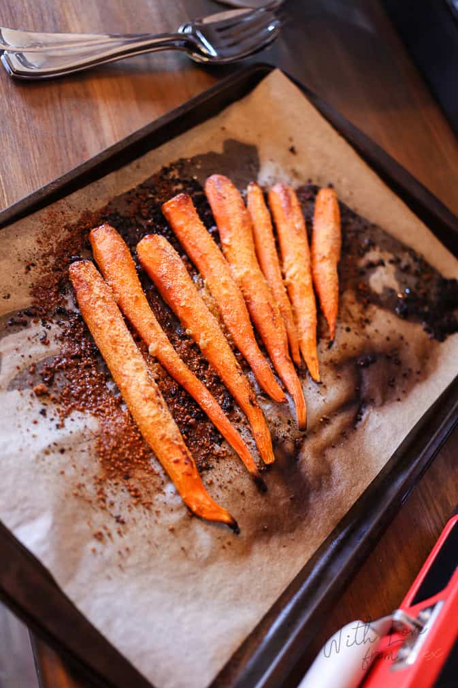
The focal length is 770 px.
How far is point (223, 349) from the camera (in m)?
0.432
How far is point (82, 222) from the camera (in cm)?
43.9
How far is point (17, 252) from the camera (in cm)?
41.8
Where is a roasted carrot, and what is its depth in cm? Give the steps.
Pixel: (141, 391)
Edges: (73, 263), (235, 529)
Size in pixels = sqrt((235 - 73)^2 + (529 - 263)^2) = 311 px
True size: about 16.3 cm
Distance from the camera = focal length * true size / size in pixels = 770 * 16.3 / 311 = 40.4 cm
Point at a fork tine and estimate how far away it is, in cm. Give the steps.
Pixel: (248, 29)
Edges: (221, 43), (275, 17)
Size in pixels = sqrt((275 - 221)^2 + (43 - 17)^2) = 60 px
True size: about 4.1 cm
Distance from the camera = focal length * true size / size in pixels = 770 * 4.1 / 60 = 52.6 cm
